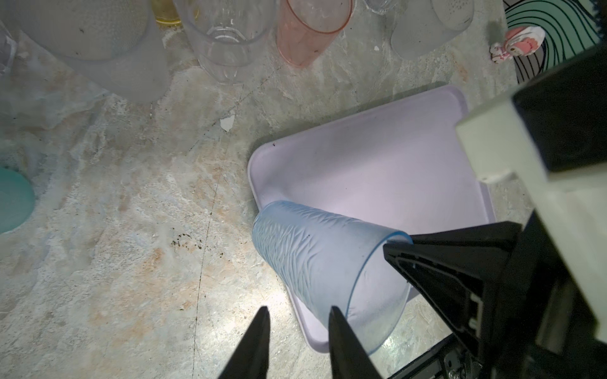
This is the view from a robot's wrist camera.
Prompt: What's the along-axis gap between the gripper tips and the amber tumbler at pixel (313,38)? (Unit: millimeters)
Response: 198mm

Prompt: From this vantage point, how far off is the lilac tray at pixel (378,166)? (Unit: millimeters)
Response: 316mm

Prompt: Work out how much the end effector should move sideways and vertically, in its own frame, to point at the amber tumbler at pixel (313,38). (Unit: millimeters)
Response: 17mm to the right, 123mm up

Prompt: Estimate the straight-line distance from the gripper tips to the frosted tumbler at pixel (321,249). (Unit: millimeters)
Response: 60mm

